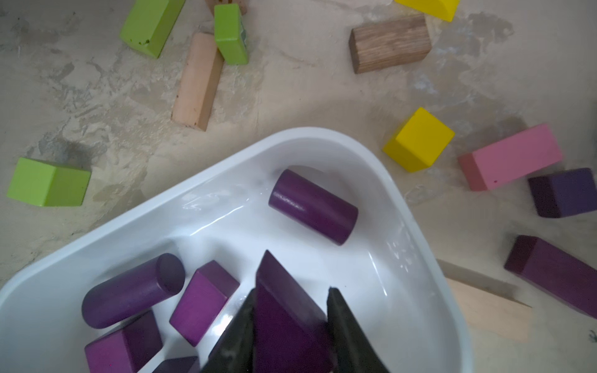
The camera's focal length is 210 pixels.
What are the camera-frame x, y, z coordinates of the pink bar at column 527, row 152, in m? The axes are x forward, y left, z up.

[0.160, -0.177, 0.023]

